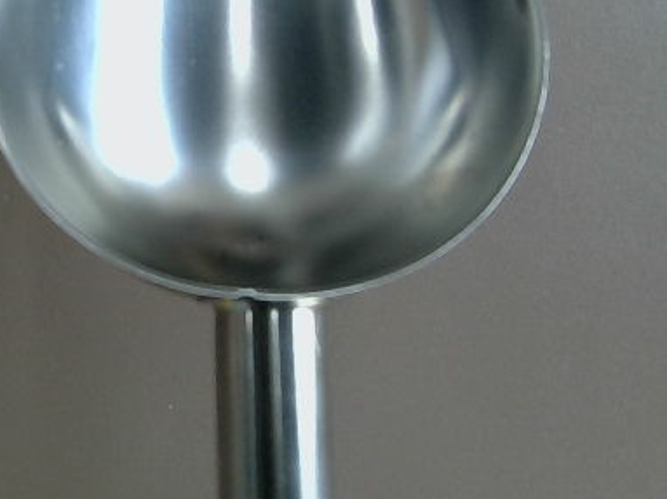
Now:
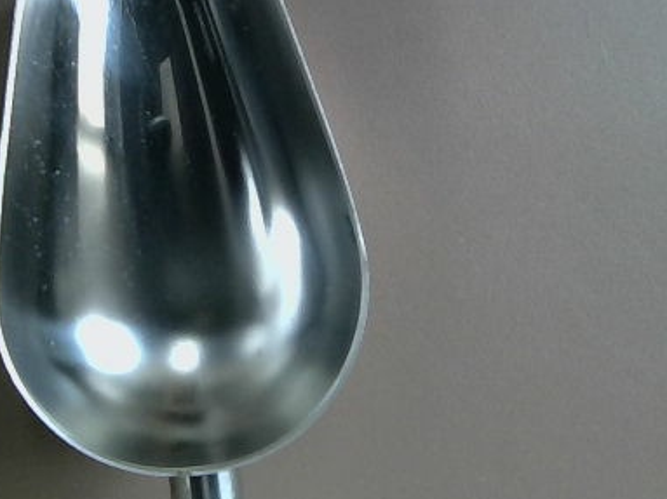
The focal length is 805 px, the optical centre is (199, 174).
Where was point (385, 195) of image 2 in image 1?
hidden
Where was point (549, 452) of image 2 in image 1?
[629, 343]
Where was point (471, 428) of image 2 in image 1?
[557, 317]
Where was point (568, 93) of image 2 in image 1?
out of view
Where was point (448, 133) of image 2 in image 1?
[556, 22]
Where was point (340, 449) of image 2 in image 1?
[430, 333]
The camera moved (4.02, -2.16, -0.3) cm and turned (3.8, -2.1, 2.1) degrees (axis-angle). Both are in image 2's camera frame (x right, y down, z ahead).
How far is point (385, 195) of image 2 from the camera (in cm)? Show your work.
In image 1: hidden, so can't triangulate
Depth ≈ 24.9 cm
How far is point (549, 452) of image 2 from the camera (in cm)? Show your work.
In image 1: (629, 343)
Lens distortion: small
With the camera's turn undone = (629, 343) rotated by (-3.8, 2.1, -2.1) degrees = (682, 387)
Disparity in x = 682 − 549 = 133 px
Pixels from centre = 682 − 199 = 483 px
Depth = (focal length × move right − pixels from centre × move ahead) / disparity = (805 × 4.02 − 483 × (-0.3)) / 133 = (3236.1 − (-144.9)) / 133 = 3381 / 133 = 25.4 cm
